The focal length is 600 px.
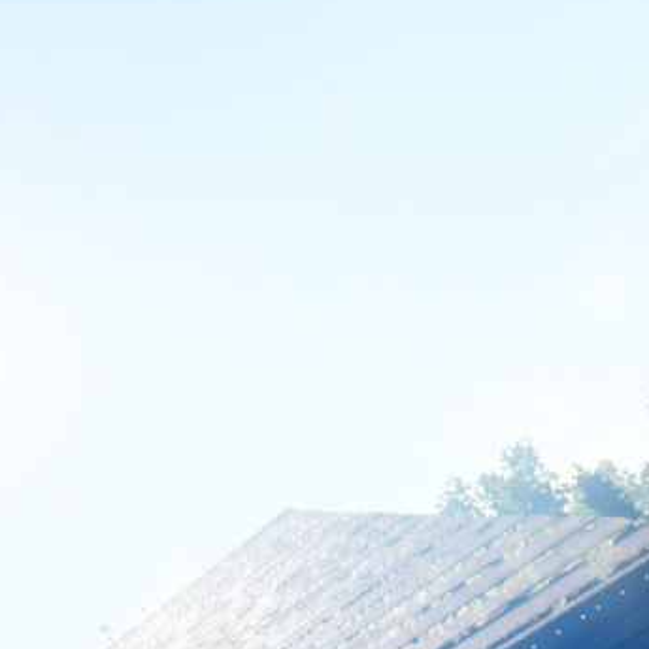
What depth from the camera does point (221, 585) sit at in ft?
36.8

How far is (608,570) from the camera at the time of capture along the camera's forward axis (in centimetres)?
517

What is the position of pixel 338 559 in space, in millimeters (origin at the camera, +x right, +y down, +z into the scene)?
(199, 3639, 8794)

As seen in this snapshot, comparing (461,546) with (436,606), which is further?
(461,546)

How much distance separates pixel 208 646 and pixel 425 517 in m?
4.43

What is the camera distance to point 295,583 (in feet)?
29.8

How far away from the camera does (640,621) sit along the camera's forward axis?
16.6 ft

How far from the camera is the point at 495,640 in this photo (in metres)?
5.31

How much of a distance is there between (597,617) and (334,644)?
335 cm

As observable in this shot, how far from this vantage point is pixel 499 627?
543 centimetres

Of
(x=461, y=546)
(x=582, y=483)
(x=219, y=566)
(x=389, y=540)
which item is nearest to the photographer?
(x=461, y=546)

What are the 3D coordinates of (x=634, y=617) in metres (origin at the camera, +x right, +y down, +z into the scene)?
(2.67, 2.58, 5.09)

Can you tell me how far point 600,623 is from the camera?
4866 mm

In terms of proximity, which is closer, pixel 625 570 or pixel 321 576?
pixel 625 570

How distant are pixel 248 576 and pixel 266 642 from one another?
2.66m

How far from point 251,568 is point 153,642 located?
2.68 metres

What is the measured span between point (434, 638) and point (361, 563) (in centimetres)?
244

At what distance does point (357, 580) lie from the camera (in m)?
7.89

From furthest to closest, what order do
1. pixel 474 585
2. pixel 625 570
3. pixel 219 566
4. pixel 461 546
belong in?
1. pixel 219 566
2. pixel 461 546
3. pixel 474 585
4. pixel 625 570

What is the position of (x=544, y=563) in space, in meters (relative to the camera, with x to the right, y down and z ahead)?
(2.14, 2.39, 5.77)

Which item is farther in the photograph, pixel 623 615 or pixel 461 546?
pixel 461 546

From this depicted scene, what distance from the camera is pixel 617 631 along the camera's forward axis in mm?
5100

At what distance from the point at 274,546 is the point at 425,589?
16.5 ft
